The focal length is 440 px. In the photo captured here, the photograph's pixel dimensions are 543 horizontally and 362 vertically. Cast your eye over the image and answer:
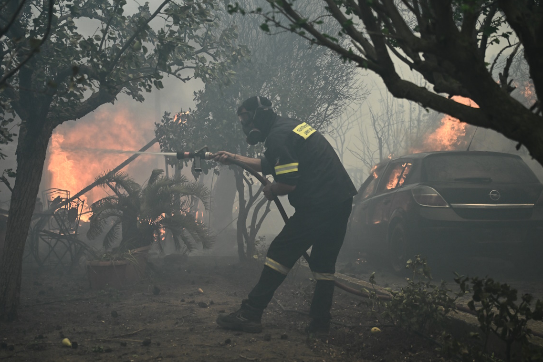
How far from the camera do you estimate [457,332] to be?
363cm

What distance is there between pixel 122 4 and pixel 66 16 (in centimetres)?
159

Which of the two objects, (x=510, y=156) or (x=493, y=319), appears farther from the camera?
(x=510, y=156)

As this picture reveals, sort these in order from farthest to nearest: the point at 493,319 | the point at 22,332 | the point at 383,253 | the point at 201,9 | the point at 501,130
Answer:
1. the point at 383,253
2. the point at 201,9
3. the point at 22,332
4. the point at 493,319
5. the point at 501,130

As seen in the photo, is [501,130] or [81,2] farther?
[81,2]

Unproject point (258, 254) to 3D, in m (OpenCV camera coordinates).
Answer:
(-0.20, 1.11, 6.60)

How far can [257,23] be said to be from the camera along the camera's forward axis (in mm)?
11149

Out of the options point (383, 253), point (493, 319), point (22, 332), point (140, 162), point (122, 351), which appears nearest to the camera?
point (493, 319)

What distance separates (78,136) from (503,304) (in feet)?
61.0

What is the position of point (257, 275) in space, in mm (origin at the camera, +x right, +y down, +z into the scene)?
(-229, 1542, 7198)

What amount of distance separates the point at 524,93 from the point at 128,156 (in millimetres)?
15844

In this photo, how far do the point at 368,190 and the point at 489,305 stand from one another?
6475 mm

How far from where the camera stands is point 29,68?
4.76 meters

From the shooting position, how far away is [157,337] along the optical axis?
13.0 feet

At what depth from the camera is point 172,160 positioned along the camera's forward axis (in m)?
8.78

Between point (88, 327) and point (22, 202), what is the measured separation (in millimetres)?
1521

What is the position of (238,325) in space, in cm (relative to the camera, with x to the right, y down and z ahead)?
(-31, 135, 413)

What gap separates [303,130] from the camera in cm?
449

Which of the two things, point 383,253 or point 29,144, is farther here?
point 383,253

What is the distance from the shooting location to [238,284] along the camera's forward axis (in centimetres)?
678

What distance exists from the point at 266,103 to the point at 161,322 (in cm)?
259

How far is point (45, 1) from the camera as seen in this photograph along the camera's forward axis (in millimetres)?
4907

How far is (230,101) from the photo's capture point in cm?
888
